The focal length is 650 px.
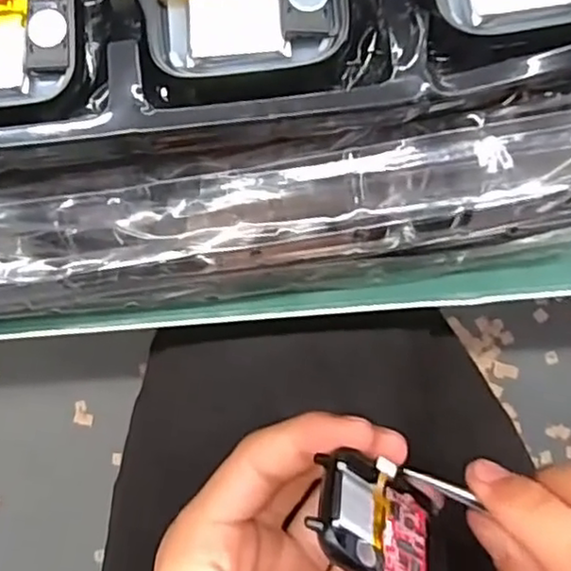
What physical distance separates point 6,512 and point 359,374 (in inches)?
31.75

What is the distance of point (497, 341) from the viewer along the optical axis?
3.103 feet

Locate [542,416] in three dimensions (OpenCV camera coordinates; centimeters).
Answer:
(32.7, 15.9, 95.5)

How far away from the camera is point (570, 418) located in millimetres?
953

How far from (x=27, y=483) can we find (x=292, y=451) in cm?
81.9

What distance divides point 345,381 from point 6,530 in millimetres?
809

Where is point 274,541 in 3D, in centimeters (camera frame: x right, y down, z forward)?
(-0.7, 9.1, 26.0)

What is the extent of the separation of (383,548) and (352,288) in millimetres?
78

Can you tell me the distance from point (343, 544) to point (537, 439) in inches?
31.93

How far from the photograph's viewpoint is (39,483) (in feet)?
3.077

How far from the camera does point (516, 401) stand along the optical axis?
947 millimetres

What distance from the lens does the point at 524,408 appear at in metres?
0.954

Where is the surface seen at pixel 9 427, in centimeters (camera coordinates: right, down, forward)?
(-39.9, 19.8, 93.3)

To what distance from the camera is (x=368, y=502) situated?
227 millimetres

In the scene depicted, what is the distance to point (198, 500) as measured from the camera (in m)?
0.243

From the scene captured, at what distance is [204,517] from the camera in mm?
239

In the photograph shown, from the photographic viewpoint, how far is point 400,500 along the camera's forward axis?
23.5 centimetres
